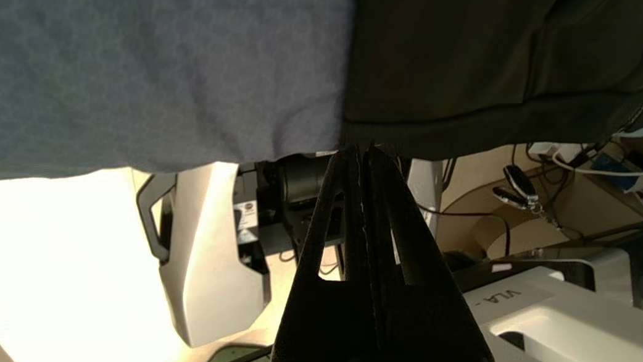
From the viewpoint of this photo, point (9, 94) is 13.4 cm away.
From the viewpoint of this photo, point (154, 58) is 13.9 cm away.
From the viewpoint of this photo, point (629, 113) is 26.6 cm away.
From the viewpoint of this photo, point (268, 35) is 15.3 cm away.
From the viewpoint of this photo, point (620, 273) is 39.5 cm away.
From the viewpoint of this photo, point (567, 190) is 131.6 cm away.
